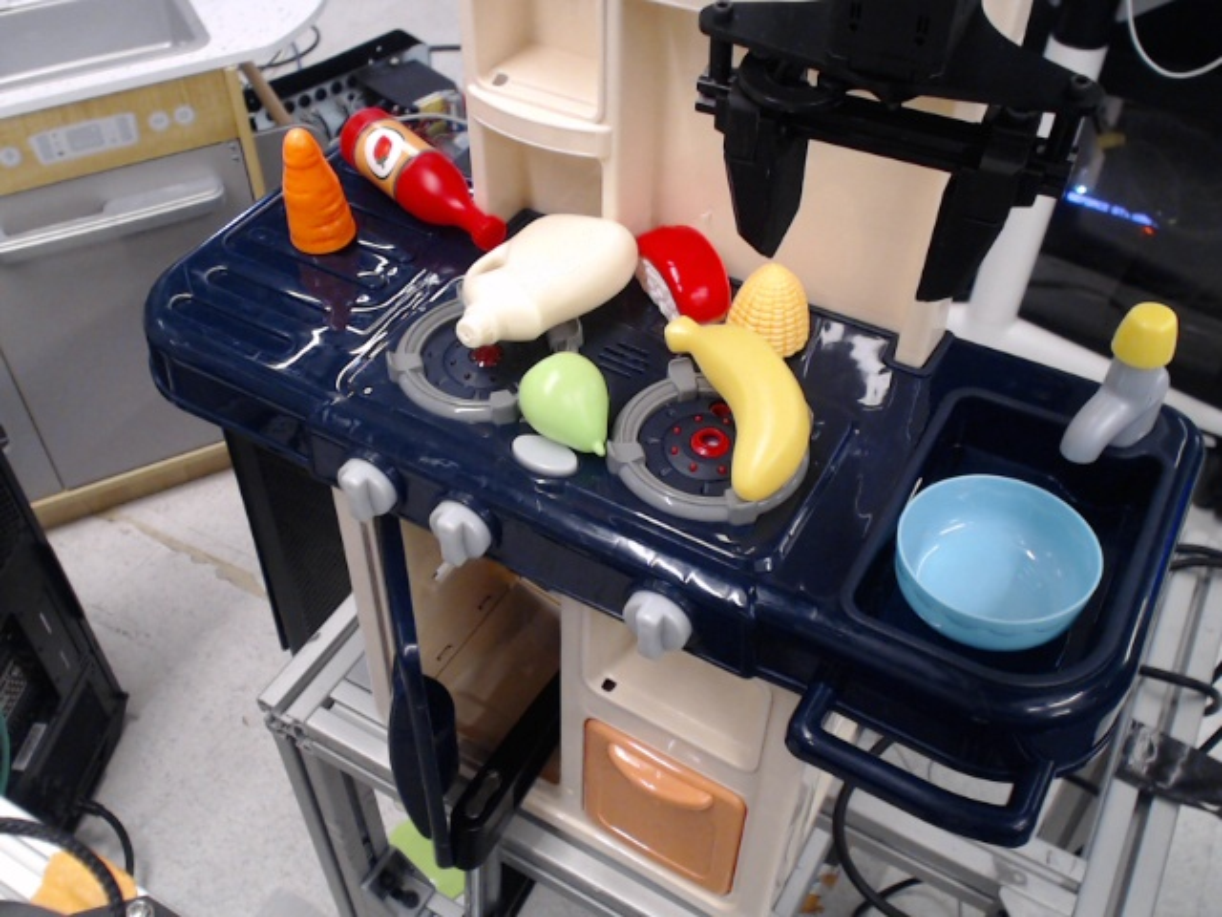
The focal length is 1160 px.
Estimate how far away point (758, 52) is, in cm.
31.5
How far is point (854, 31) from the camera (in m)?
0.28
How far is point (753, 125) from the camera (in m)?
0.31
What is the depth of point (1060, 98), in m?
0.28
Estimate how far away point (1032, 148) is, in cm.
29.8
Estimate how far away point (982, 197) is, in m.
0.30
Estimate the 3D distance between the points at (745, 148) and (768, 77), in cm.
1.9
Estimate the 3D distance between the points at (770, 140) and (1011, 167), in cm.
6.3
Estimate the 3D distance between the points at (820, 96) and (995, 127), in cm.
4.8
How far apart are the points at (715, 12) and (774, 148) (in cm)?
3.9
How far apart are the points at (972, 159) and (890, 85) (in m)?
0.03
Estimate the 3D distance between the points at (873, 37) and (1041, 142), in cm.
5.5
